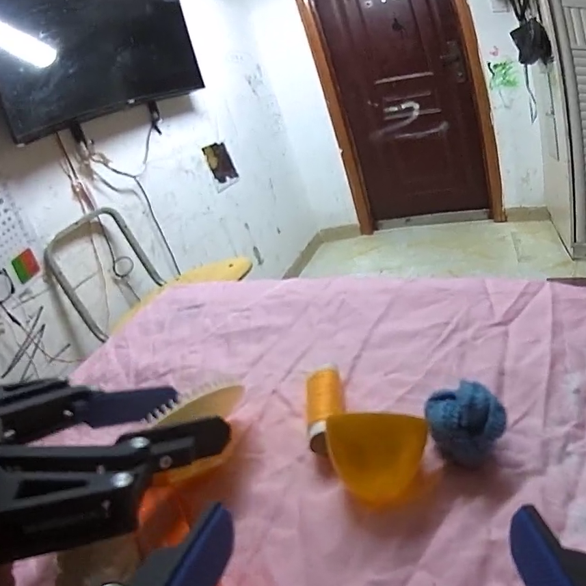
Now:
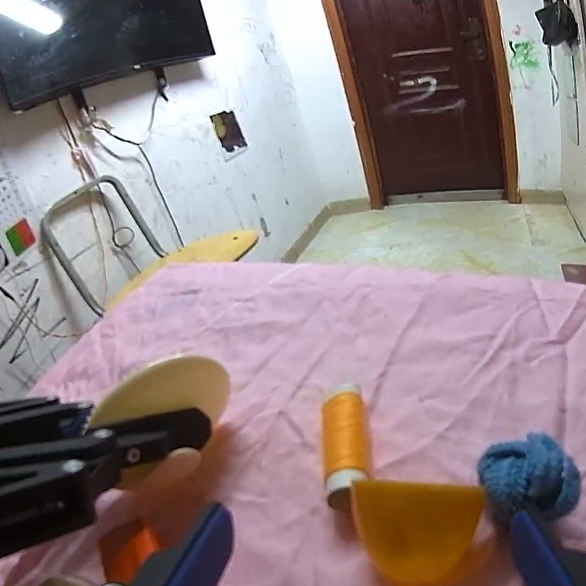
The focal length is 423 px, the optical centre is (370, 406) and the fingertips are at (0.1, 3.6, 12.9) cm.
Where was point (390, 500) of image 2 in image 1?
[351, 426]
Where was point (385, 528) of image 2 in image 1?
[348, 448]
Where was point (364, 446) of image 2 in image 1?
[340, 406]
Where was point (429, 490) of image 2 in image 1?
[381, 417]
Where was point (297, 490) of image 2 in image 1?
[286, 446]
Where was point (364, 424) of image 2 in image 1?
[340, 393]
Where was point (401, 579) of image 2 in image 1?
[368, 497]
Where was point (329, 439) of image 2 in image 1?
[312, 402]
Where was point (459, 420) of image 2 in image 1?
[416, 386]
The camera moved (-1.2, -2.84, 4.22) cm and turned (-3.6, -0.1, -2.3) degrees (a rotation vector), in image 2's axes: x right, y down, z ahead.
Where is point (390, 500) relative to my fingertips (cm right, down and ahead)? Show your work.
In image 1: (351, 426)
Lens distortion: small
Without the rotation = (351, 426) rotated by (3.6, 0.1, 2.3) degrees = (352, 399)
Shift in y = 399 - 500 = -101 px
Pixels from centre = 399 - 406 = -7 px
Depth = (focal length * move down - pixels from centre * move ahead) / shift = (423 * (-2.84) - (-7) * 4.22) / (-101) = (-1201.32 - (-29.54)) / (-101) = -1171.78 / (-101) = 11.6 cm
Right of the camera = (x - centre x) * depth / focal length = (390 - 370) * 11.6 / 423 = 0.5 cm
Down from the camera = (y - centre y) * depth / focal length = (500 - 406) * 11.6 / 423 = 2.6 cm
Offset = (right, down, depth) - fingertips = (0.5, 2.6, 11.6) - (0.1, 3.6, 12.9) = (0.4, -1.0, -1.3) cm
Between the fingers? maybe
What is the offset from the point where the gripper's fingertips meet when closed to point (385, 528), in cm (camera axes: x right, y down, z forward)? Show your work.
In image 1: (348, 448)
Lens distortion: small
Without the rotation = (348, 448) rotated by (3.6, 0.1, 2.3) degrees = (348, 420)
Shift in y = 420 - 528 = -108 px
Pixels from centre = 420 - 406 = 14 px
Depth = (focal length * move down - pixels from centre * move ahead) / shift = (423 * (-2.84) - 14 * 4.22) / (-108) = (-1201.32 - 59.08) / (-108) = -1260.4 / (-108) = 11.7 cm
Right of the camera = (x - centre x) * depth / focal length = (385 - 370) * 11.7 / 423 = 0.4 cm
Down from the camera = (y - centre y) * depth / focal length = (528 - 406) * 11.7 / 423 = 3.4 cm
Offset = (right, down, depth) - fingertips = (0.4, 3.4, 11.7) - (0.1, 3.6, 12.9) = (0.3, -0.2, -1.2) cm
Between the fingers? yes
